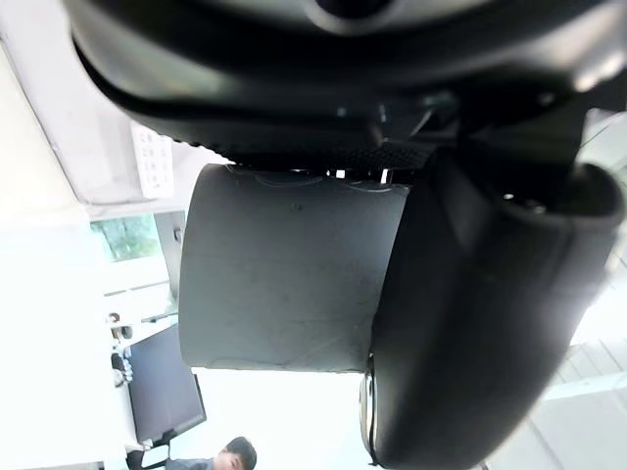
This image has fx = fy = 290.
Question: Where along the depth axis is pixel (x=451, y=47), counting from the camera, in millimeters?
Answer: About 39 millimeters

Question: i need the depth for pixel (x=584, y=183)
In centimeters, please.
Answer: About 4.6 centimeters

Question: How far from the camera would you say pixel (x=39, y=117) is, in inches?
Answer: About 20.0 inches

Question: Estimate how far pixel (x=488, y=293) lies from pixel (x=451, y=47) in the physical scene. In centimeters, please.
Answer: About 3.5 centimeters

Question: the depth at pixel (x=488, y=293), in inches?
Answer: About 1.7 inches

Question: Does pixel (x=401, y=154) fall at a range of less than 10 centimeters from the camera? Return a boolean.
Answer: True

